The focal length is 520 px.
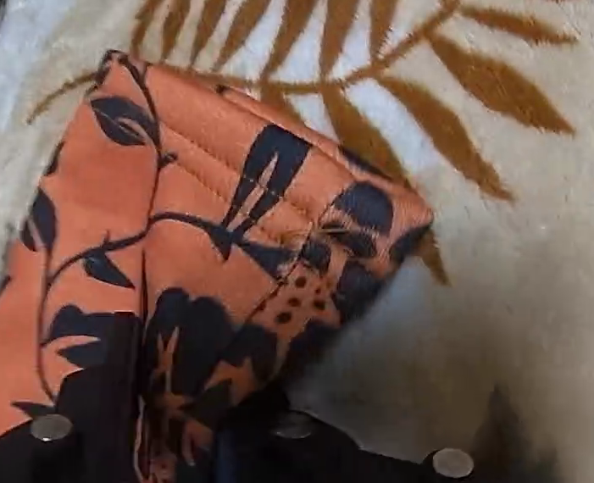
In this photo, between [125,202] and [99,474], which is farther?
[125,202]

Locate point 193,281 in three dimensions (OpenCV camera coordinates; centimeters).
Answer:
(-2.1, 0.8, 10.3)

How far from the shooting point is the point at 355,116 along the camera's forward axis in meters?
0.12

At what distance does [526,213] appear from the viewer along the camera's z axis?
0.311ft

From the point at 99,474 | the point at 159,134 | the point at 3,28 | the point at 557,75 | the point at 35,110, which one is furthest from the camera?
the point at 3,28

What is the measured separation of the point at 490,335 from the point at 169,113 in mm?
86

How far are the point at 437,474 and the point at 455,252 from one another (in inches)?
1.69

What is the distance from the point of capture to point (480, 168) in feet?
0.33

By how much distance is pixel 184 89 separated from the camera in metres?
0.12

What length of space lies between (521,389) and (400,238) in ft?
0.12

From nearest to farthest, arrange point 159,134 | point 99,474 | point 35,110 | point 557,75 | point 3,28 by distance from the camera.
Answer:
point 99,474 → point 557,75 → point 159,134 → point 35,110 → point 3,28

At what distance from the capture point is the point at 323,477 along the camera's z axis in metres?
0.07

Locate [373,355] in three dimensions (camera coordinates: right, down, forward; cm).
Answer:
(1.6, 2.3, 10.2)

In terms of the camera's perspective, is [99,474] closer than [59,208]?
Yes

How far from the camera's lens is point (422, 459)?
93mm

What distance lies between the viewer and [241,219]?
102 millimetres

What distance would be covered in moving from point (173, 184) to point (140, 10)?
8.4 centimetres

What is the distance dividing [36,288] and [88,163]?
0.130 feet

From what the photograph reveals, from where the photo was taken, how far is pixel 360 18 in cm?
12.1

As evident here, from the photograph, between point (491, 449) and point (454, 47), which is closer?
point (491, 449)

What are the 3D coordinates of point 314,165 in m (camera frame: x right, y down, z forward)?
(0.004, -0.014, 0.098)

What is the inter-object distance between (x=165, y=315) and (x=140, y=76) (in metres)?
0.06

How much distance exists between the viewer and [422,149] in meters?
0.11
